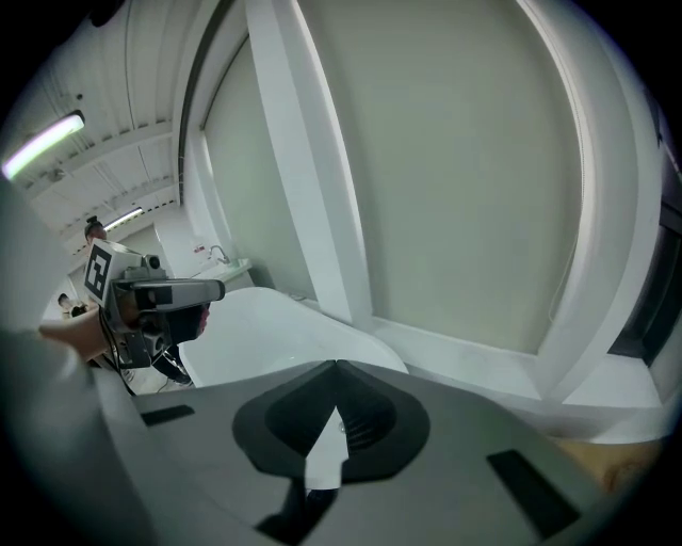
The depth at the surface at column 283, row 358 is forty-one inches.
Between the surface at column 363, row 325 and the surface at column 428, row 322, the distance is twelve inches.
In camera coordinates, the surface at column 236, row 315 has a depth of forty-one inches.
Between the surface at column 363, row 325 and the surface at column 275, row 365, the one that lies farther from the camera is the surface at column 275, row 365.
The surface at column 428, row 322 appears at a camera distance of twenty-five inches.
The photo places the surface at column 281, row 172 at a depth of twenty-two inches.
